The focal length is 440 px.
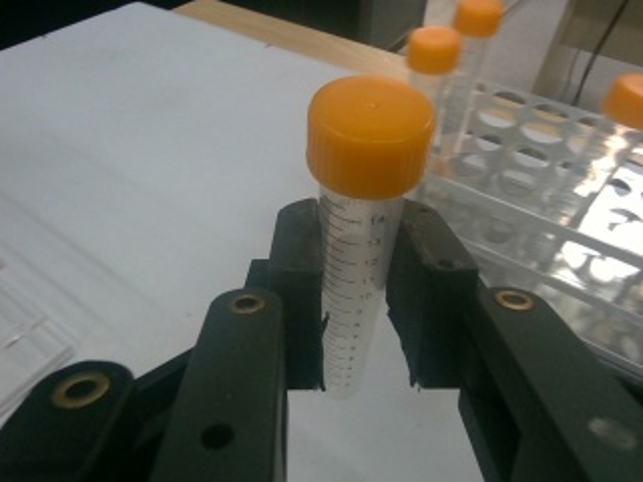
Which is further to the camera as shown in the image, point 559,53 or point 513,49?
point 513,49

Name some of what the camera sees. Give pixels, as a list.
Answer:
- clear graduated tube (354, 292)

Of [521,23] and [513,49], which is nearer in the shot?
[513,49]

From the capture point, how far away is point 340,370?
11.5 centimetres

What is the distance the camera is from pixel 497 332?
65mm

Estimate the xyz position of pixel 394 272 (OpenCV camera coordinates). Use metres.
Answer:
(0.016, 0.007, 0.093)

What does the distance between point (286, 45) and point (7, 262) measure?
0.368 meters

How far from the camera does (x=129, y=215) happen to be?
0.279 m

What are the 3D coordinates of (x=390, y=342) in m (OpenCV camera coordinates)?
(0.035, 0.052, 0.222)

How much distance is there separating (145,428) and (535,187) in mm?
184

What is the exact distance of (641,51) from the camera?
117.4 centimetres

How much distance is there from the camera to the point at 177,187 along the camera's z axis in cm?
29.8

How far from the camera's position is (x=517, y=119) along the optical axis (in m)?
0.228

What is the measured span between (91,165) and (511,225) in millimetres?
280

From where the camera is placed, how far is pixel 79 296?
23.7 cm

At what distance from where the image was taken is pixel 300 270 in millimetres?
76

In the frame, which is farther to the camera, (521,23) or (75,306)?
(521,23)

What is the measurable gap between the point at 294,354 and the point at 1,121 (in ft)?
1.259
